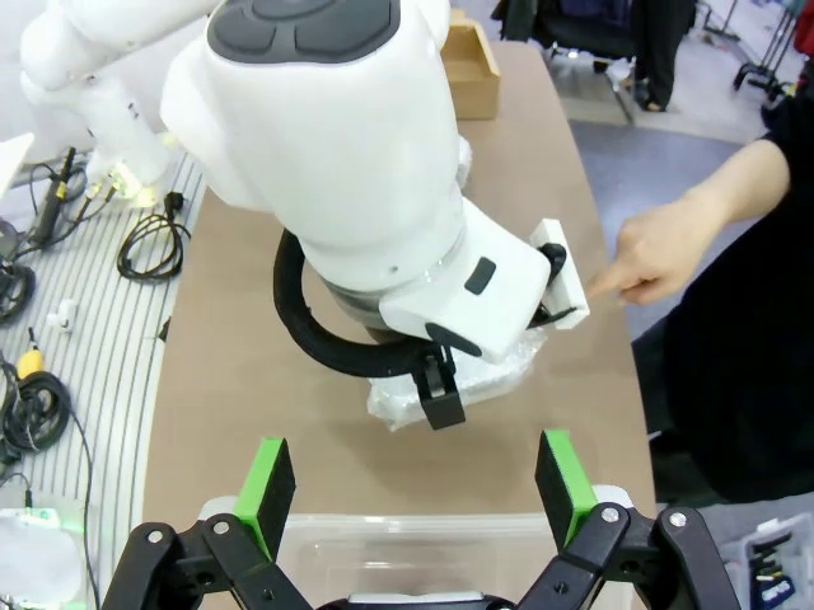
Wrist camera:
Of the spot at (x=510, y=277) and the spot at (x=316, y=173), the spot at (x=510, y=277) is lower.
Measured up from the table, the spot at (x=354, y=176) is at 39 cm.
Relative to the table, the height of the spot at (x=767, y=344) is 9 cm.
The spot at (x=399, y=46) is 43 cm above the table.
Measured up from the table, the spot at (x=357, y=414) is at 0 cm.
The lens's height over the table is 50 cm.
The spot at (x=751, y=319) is 8 cm above the table.
